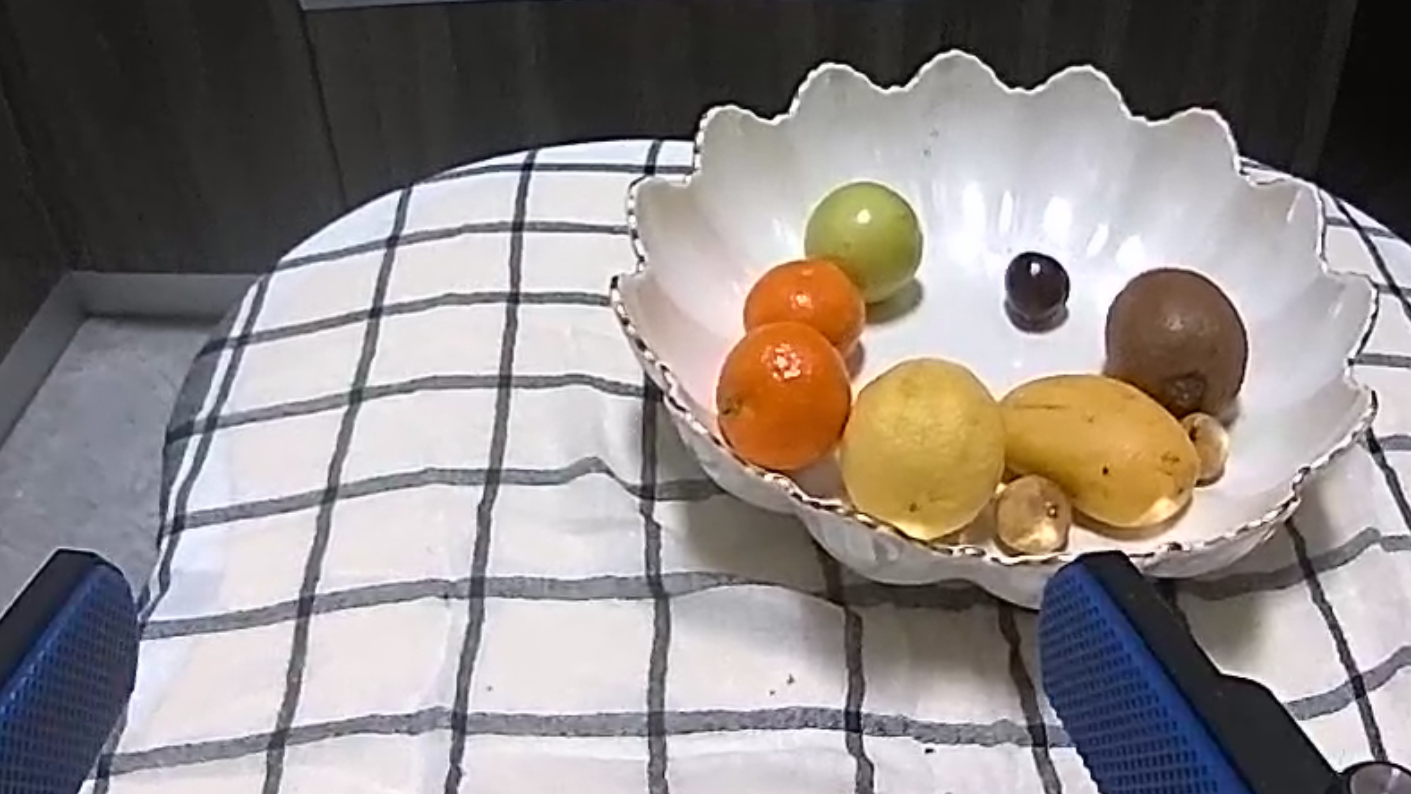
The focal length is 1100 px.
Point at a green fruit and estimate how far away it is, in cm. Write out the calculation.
Pixel: (862, 241)
Edges: (820, 199), (916, 271)
Span in the image = sqrt((916 - 820)^2 + (271 - 199)^2) = 120 px
Actual span ≈ 4.9 cm
Depth = focal length * actual span / span in the image = 1100 * 4.9 / 120 = 44.9 cm
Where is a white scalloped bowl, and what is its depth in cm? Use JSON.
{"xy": [1068, 151], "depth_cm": 47.3}
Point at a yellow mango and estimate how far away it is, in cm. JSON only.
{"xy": [1103, 450], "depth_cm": 33.3}
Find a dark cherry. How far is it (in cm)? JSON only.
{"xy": [1035, 289], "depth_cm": 42.3}
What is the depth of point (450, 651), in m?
0.34
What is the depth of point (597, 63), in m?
1.01
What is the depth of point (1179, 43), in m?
0.91
